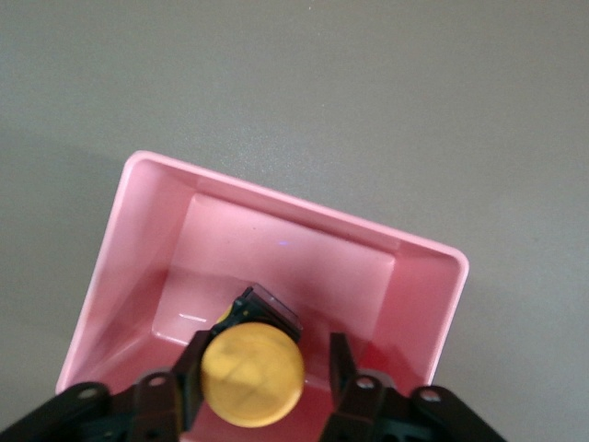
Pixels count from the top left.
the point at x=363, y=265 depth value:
21 cm.
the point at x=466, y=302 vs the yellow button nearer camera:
The yellow button.
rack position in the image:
No rack in this image.
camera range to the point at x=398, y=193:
21 cm.
